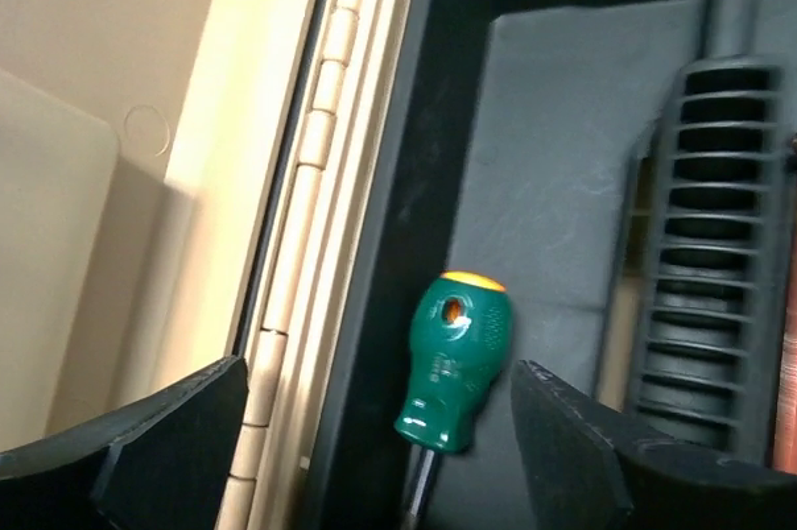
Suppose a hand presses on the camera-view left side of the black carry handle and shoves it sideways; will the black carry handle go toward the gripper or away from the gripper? Away from the gripper
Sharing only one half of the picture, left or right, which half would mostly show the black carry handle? Right
